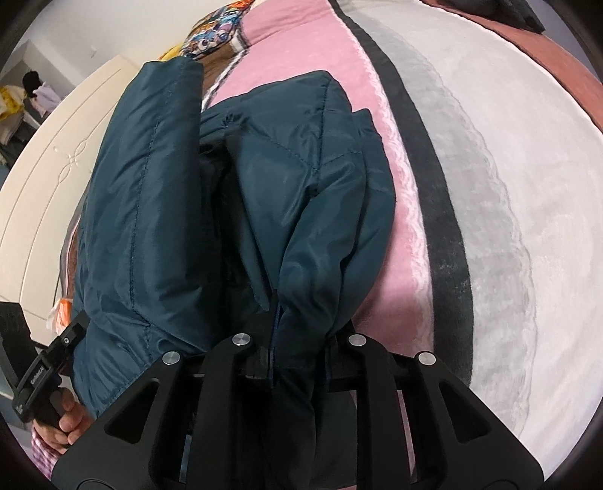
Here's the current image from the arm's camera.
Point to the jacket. column 263, row 181
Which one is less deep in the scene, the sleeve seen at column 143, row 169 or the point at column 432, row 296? The sleeve seen at column 143, row 169.
